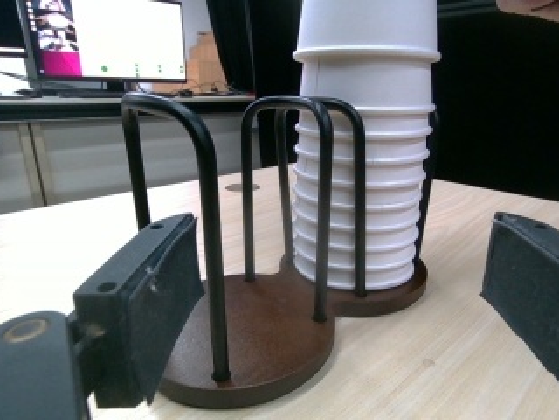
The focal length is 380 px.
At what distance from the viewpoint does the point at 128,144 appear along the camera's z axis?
0.591 ft

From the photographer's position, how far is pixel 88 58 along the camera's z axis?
163.2 centimetres

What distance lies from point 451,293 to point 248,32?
2011 millimetres

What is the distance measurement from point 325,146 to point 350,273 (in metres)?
0.092

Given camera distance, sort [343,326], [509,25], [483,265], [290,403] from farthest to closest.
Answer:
[509,25] → [483,265] → [343,326] → [290,403]

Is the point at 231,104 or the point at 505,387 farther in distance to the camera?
the point at 231,104

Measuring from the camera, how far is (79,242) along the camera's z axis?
14.11 inches

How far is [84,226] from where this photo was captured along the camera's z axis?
1.306 ft

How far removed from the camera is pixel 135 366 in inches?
2.48

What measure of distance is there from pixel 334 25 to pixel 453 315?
0.613 ft

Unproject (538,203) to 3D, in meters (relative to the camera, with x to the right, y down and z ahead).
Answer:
(0.324, -0.008, 0.451)

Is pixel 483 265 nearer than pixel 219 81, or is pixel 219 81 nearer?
pixel 483 265

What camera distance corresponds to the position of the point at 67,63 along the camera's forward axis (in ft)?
5.228

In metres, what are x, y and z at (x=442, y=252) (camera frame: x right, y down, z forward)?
(0.143, 0.037, 0.321)

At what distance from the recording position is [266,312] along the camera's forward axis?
0.723 ft

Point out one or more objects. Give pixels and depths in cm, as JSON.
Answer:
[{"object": "holder", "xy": [248, 333], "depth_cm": 20.2}]

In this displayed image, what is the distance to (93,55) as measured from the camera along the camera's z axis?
5.384ft

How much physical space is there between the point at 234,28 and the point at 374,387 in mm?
2091
